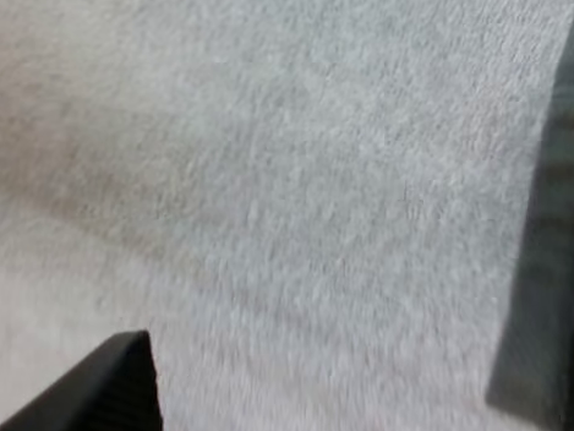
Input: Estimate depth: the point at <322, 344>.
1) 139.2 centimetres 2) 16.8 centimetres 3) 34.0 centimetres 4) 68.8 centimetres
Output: 3
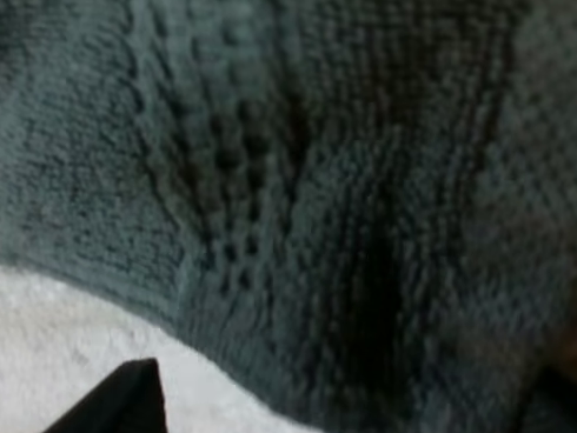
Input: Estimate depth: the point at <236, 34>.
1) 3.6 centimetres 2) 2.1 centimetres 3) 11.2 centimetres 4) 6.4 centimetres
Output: 3
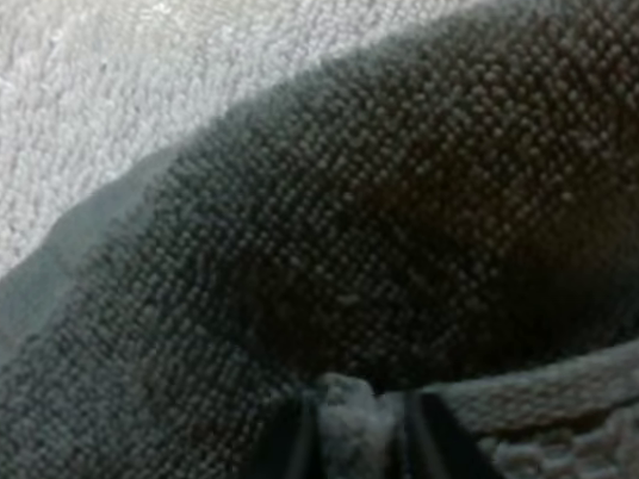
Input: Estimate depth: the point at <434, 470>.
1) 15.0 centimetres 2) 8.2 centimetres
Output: 2
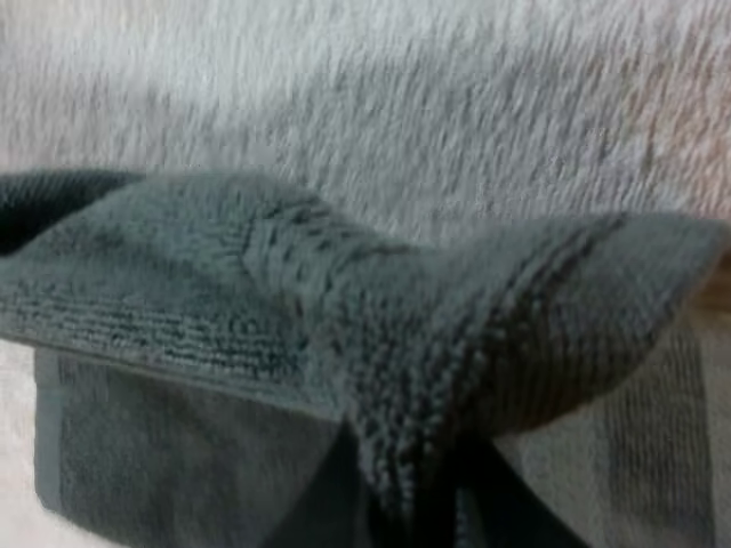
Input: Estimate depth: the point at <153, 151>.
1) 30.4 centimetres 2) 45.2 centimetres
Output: 1
